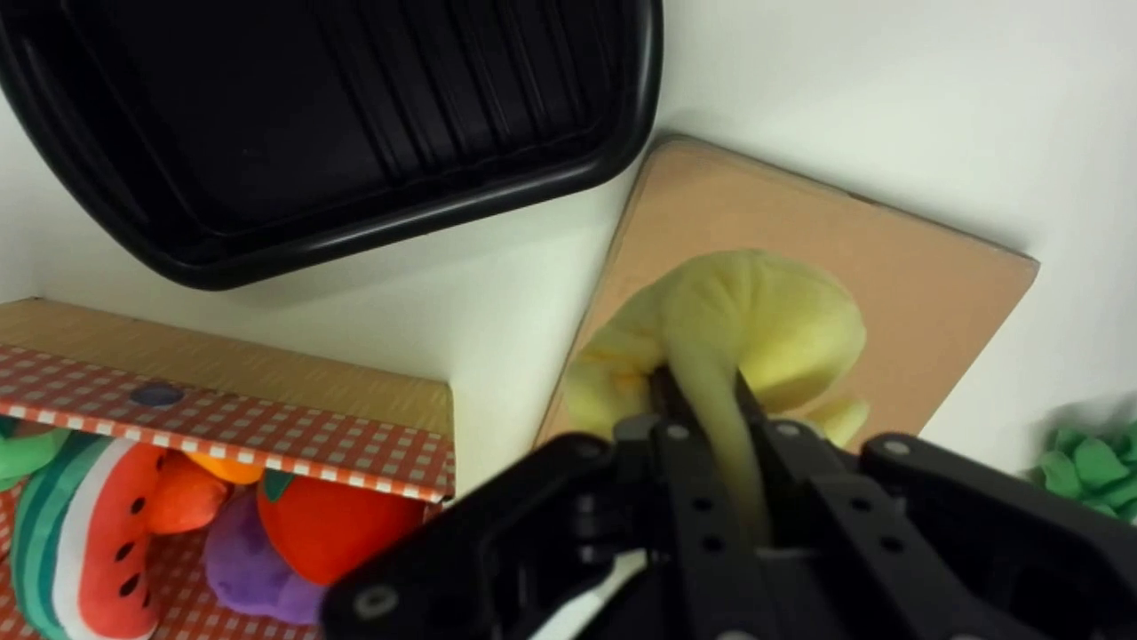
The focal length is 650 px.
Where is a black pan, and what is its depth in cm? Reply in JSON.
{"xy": [356, 115], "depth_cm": 28.0}
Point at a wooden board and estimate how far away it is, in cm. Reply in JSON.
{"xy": [925, 293], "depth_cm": 28.5}
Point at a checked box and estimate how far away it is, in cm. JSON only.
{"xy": [285, 430], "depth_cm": 26.0}
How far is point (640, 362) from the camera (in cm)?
16.4
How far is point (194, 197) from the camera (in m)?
0.305
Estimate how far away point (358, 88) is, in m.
0.274
